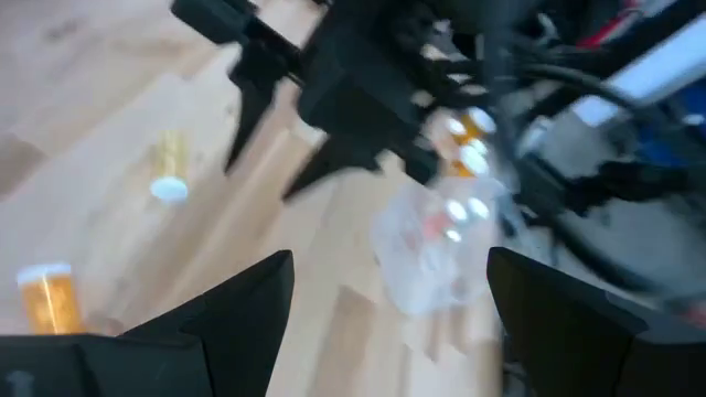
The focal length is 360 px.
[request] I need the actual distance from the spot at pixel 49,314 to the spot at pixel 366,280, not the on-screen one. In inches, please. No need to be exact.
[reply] Close to 10 inches.
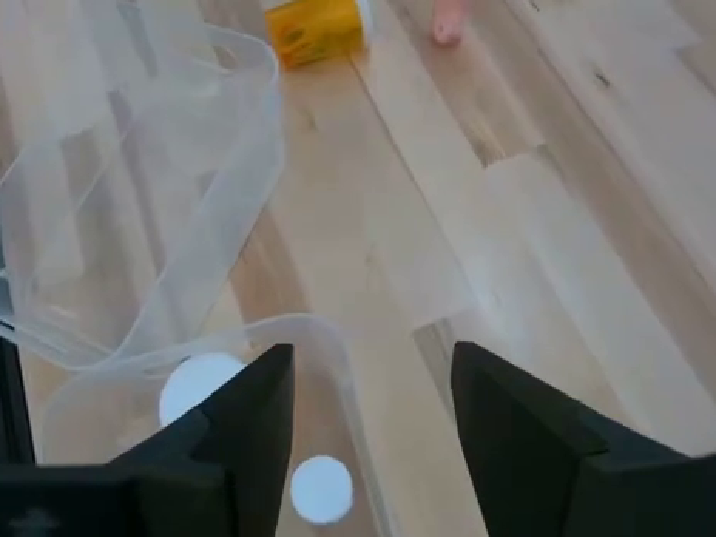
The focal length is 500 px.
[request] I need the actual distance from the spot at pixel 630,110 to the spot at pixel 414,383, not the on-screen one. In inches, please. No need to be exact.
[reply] Close to 9 inches.
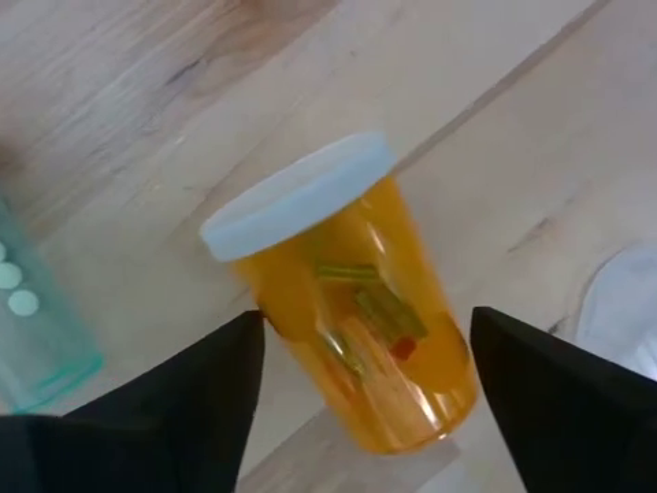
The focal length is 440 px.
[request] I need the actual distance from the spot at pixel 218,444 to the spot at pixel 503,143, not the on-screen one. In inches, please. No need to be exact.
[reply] Close to 4 inches.
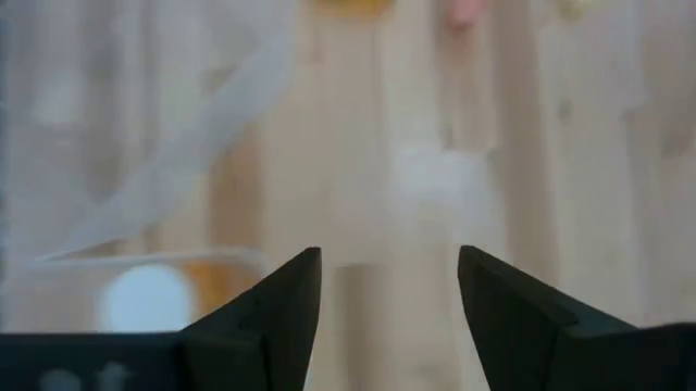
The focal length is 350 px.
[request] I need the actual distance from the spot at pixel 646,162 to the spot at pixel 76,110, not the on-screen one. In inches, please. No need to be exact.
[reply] Close to 17 inches.
